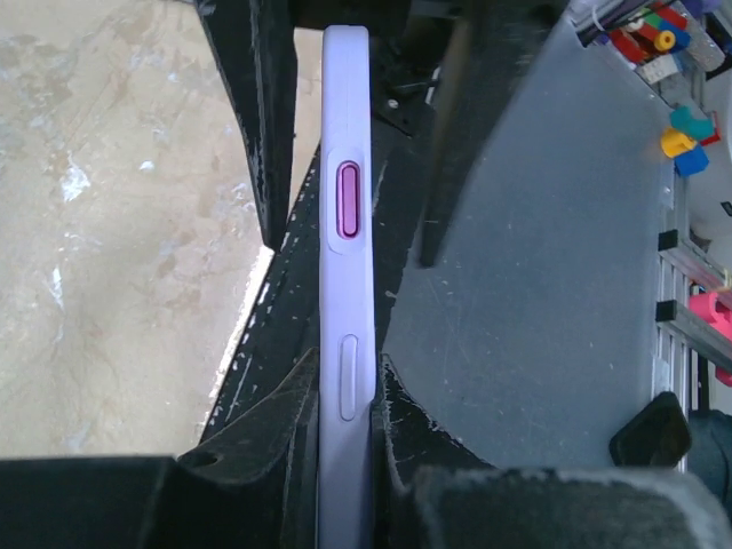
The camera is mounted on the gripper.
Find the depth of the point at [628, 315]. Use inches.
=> 24.3
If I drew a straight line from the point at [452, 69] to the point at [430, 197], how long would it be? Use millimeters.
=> 36
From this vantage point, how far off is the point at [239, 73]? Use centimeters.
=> 12.7
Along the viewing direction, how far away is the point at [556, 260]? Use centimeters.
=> 56.3
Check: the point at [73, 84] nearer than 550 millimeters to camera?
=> Yes.
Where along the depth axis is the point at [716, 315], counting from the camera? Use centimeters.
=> 72.0
